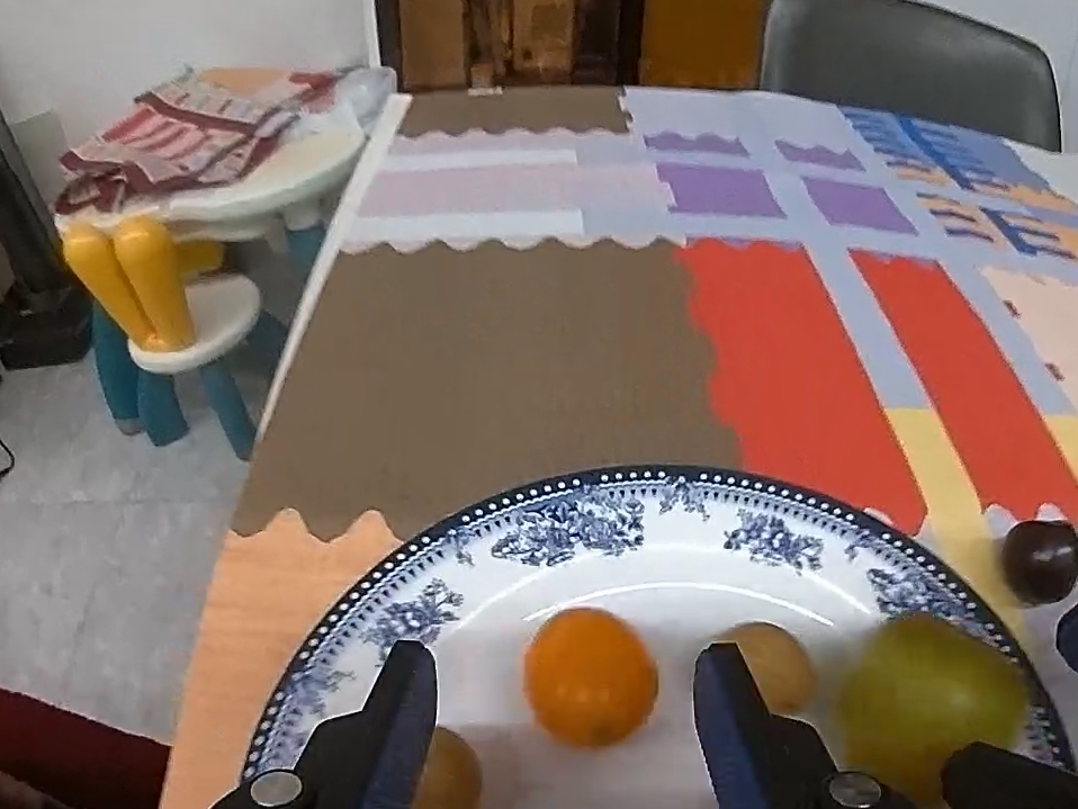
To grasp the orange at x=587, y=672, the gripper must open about 3cm.
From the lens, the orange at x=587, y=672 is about 15cm away.
